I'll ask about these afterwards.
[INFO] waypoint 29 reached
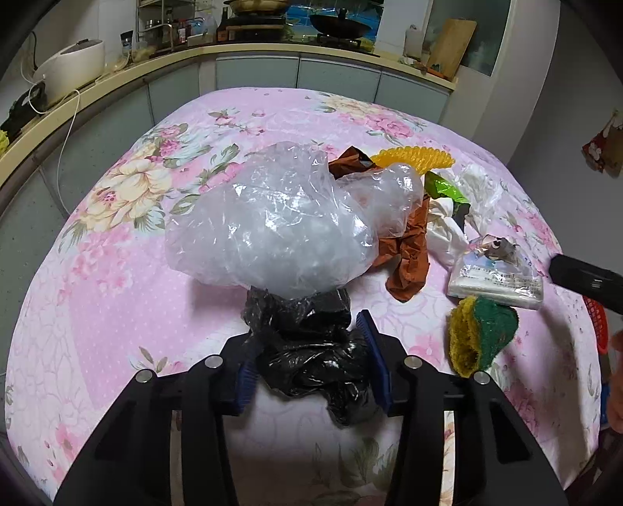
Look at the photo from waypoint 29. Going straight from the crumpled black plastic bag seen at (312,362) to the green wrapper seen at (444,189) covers 17 centimetres.
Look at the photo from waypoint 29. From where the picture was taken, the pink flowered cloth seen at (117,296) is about 12 centimetres away.
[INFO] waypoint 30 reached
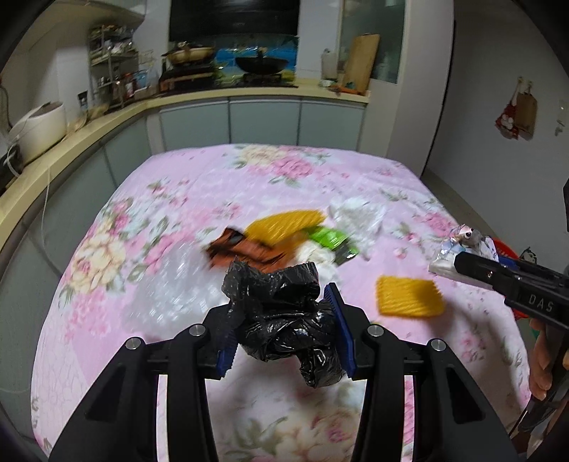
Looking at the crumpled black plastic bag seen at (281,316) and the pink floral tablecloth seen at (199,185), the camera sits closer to the crumpled black plastic bag.
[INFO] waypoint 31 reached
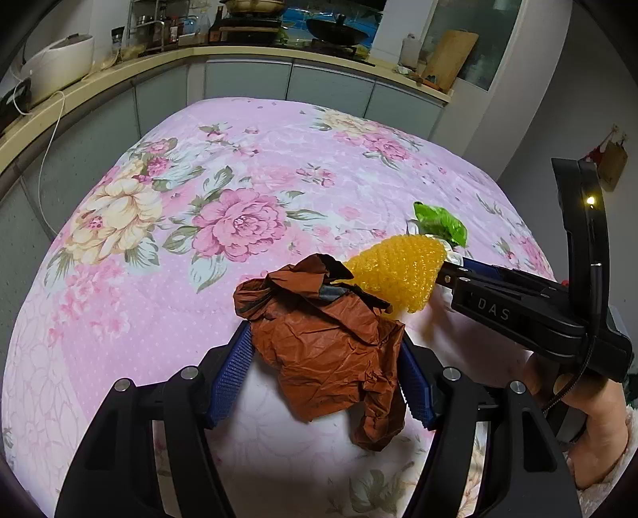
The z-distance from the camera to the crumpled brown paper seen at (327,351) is 9 centimetres.
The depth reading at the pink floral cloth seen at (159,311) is 13 centimetres.
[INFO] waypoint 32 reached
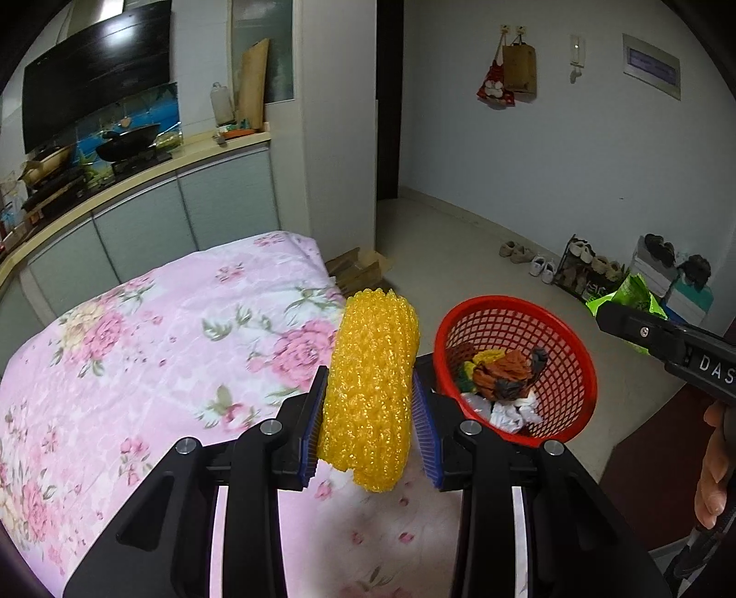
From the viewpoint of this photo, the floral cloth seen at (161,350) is 25 centimetres away.
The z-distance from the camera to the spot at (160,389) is 21 centimetres.
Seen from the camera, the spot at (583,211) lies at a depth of 128 centimetres.
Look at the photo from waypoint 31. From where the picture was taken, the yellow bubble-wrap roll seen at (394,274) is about 12 centimetres away.
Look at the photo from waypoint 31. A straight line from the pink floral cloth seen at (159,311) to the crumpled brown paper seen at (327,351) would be 11 centimetres long.
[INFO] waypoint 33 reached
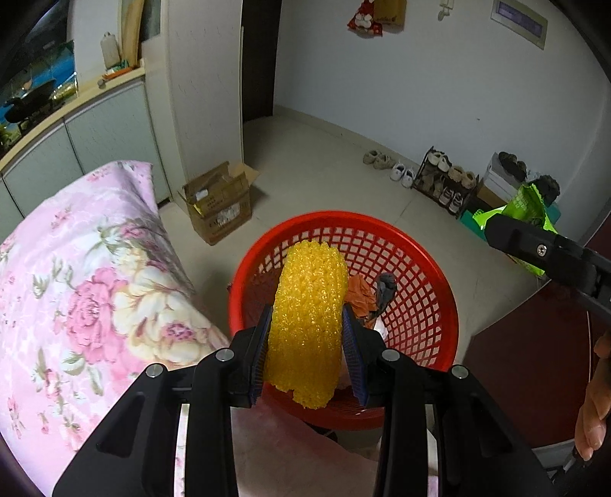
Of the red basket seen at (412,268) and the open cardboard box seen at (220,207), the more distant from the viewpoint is the open cardboard box.
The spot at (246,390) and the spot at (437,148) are 181 centimetres apart.
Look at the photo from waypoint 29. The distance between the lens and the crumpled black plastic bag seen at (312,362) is 9 centimetres.
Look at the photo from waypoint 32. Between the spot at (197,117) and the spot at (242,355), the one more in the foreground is the spot at (242,355).
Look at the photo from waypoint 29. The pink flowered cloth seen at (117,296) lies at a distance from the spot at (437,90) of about 131 centimetres.
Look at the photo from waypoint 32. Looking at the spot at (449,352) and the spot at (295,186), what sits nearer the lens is the spot at (449,352).
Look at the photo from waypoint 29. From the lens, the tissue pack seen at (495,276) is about 12 centimetres away.
